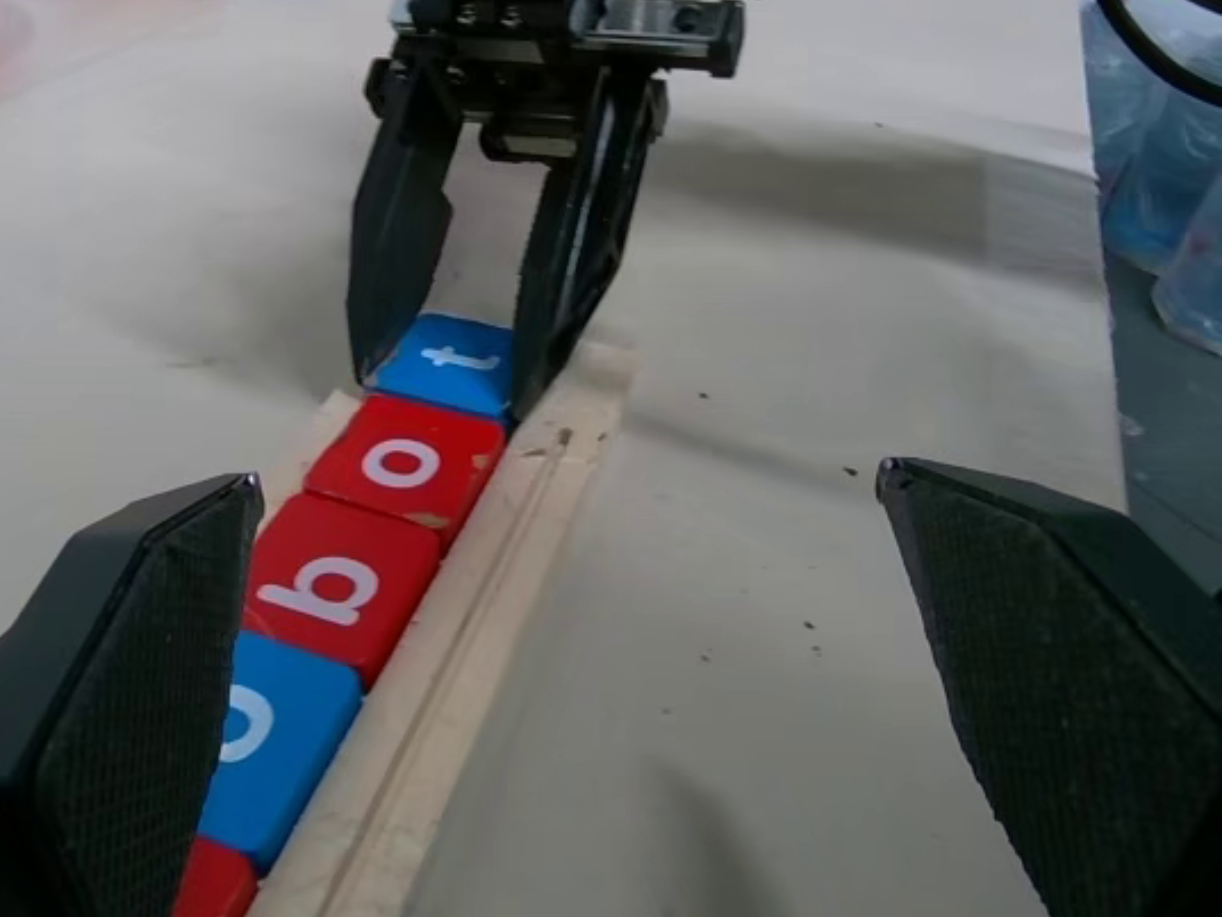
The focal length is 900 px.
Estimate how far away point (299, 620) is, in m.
0.143
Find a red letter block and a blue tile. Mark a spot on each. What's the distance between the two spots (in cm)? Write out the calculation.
Red letter block: at (410, 460), depth ≈ 17.2 cm
Blue tile: at (294, 699), depth ≈ 13.3 cm
Difference across the image ≈ 3.8 cm
Depth difference = 17.2 - 13.3 = 3.9 cm
Total distance = √(difference across the image² + depth difference²) = √(3.8² + 3.9²) = 5.4 cm
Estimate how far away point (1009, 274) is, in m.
0.245
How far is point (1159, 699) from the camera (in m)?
0.061
